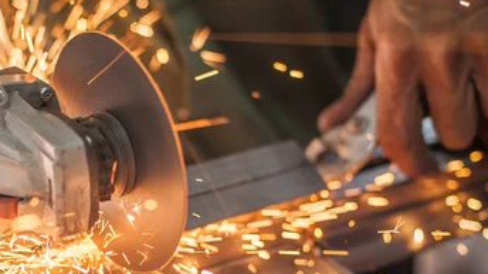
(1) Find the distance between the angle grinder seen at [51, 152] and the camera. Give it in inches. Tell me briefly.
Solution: Approximately 19.0 in.
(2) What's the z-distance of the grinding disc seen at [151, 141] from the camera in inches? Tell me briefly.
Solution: Approximately 20.7 in.
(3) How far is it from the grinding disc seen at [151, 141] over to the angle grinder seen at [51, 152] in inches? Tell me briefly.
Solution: roughly 2.5 in
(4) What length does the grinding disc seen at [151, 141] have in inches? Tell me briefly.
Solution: I'd say 4.8 in.
